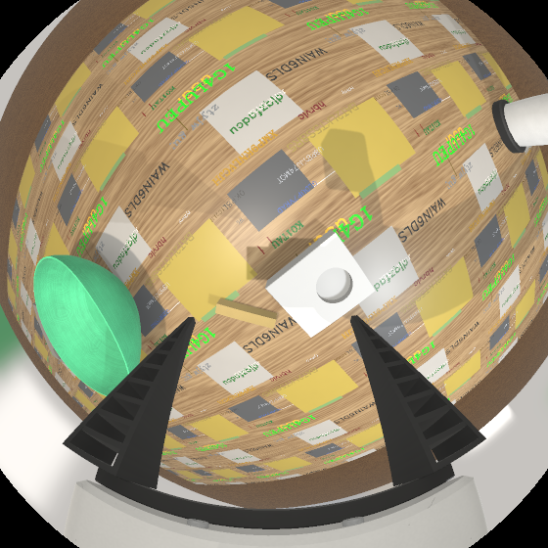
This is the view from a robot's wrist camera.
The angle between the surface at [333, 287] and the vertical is 90°.
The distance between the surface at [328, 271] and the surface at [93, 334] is 36 centimetres.
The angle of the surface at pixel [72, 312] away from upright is 32°.
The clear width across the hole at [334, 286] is 4 centimetres.
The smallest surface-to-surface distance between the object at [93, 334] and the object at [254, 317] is 9 centimetres.
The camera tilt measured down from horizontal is 72°.
